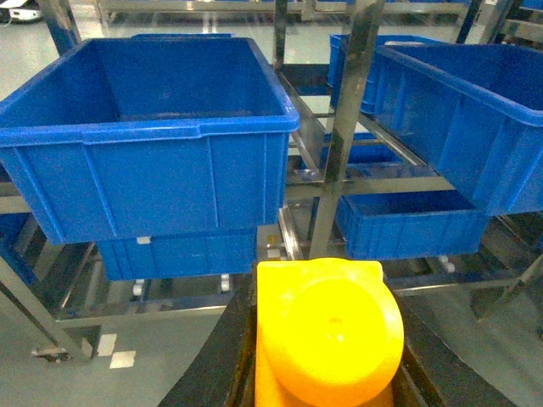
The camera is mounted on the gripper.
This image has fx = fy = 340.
Relative to the camera, the yellow block at <327, 331> sits at a depth of 7 cm.
Of the two, point <238, 239> and point <136, 218>, the one nearest the camera is point <136, 218>.
Taking depth into account, the yellow block at <327, 331> and point <319, 247> are 71 cm apart.
Point <149, 145> appears at a camera distance of 38 cm.
